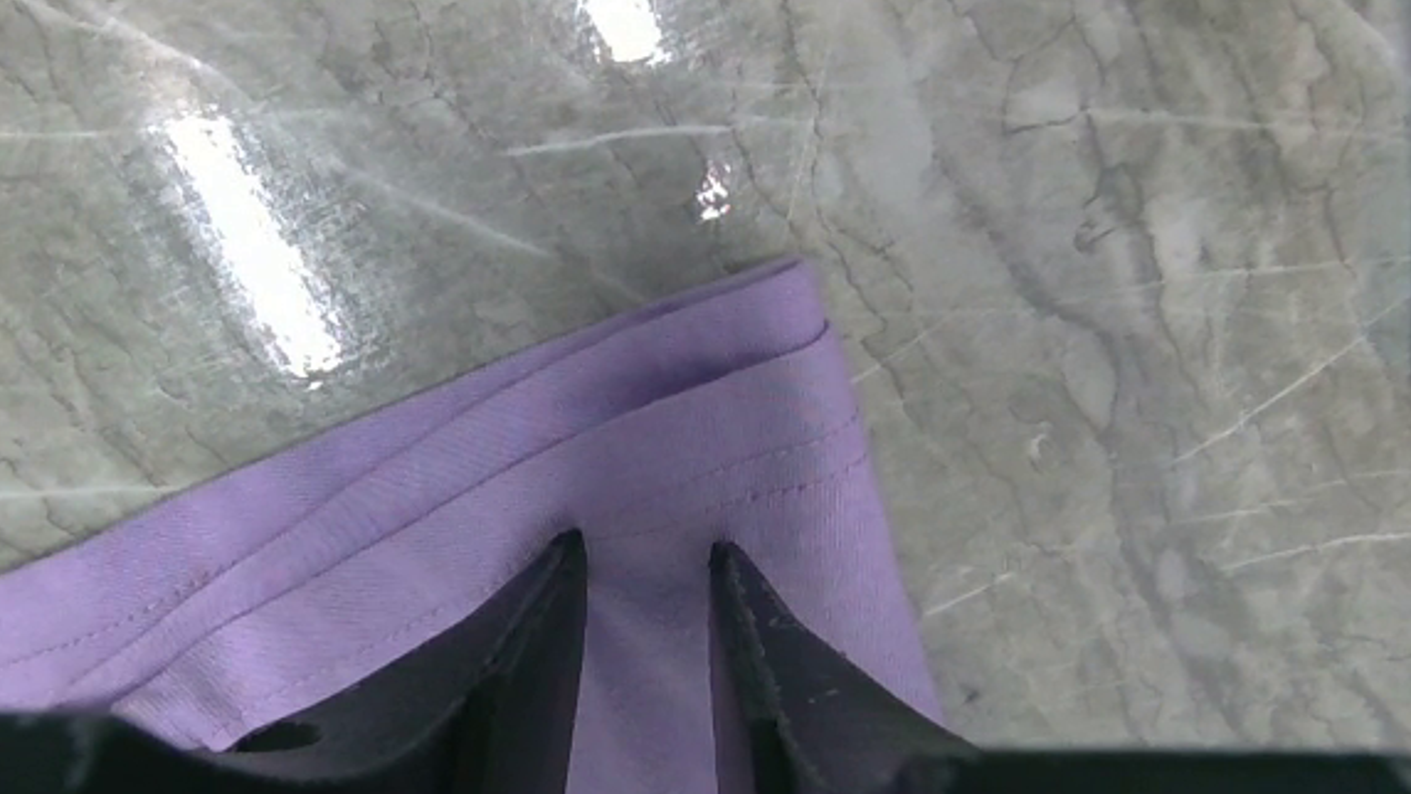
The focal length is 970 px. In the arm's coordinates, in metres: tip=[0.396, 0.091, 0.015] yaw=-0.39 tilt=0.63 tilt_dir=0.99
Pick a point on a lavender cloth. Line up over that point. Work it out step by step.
Lavender cloth: pixel (689, 422)
Going straight down, the gripper lands at: (642, 555)
Offset right in the image ~ 0.007 m
Offset up in the image ~ 0.021 m
Image right, in the arm's axes = (cos(yaw), sin(yaw)) = (cos(-0.39), sin(-0.39)) = (0.925, -0.380)
Image up, in the arm's axes = (-sin(yaw), cos(yaw)) = (0.380, 0.925)
Move = offset right * image right + offset up * image up = 0.007 * (0.925, -0.380) + 0.021 * (0.380, 0.925) = (0.014, 0.017) m
Target = tip + move = (0.396, 0.091) + (0.014, 0.017) = (0.410, 0.108) m
Distance to move = sqrt(0.014**2 + 0.017**2) = 0.022 m
Lined up before the move (within 0.02 m)? 0.022 >= 0.02, so no
